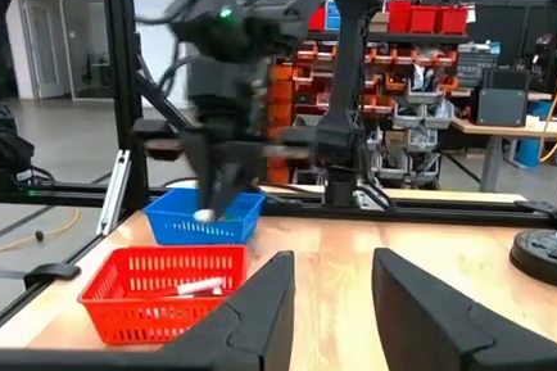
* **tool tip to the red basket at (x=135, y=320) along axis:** 22 centimetres
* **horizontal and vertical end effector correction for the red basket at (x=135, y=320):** left by 15 centimetres, down by 19 centimetres
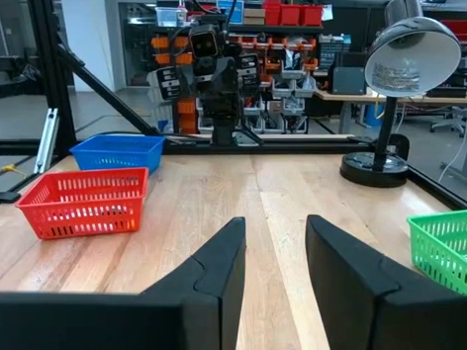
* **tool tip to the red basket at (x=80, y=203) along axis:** 26 centimetres
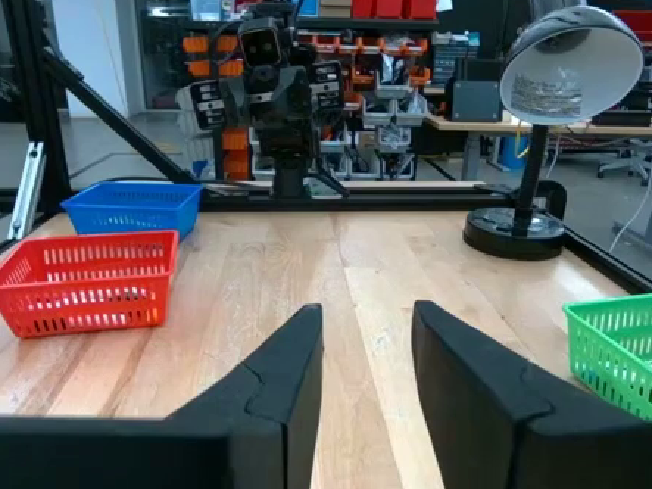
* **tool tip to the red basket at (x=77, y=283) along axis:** 26 centimetres
